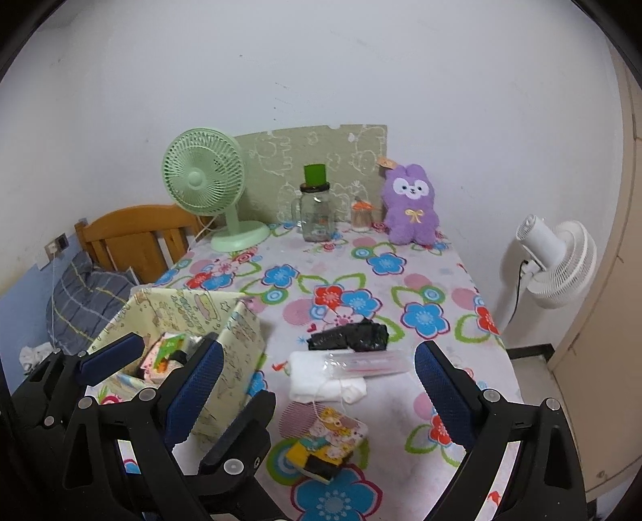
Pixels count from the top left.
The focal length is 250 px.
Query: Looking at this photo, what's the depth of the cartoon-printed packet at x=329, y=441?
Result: 7.7 inches.
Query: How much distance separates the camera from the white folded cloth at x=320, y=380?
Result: 9.8 inches.
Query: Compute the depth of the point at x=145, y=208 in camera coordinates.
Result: 29.9 inches.
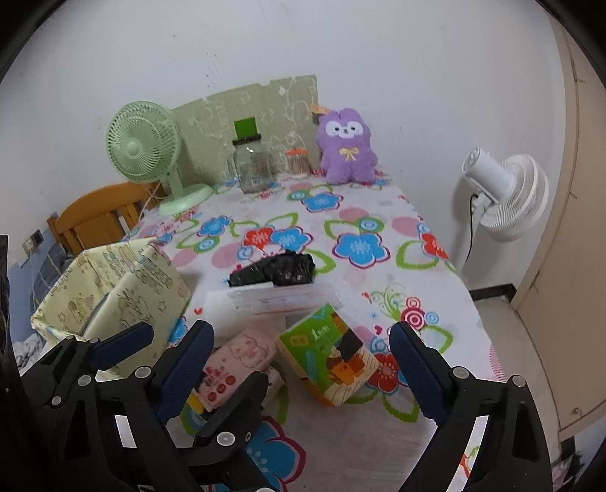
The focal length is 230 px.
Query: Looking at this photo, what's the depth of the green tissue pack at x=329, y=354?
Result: 6.6 inches.
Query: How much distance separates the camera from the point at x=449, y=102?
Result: 18.7 inches.
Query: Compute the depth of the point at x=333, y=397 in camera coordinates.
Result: 5.9 inches.
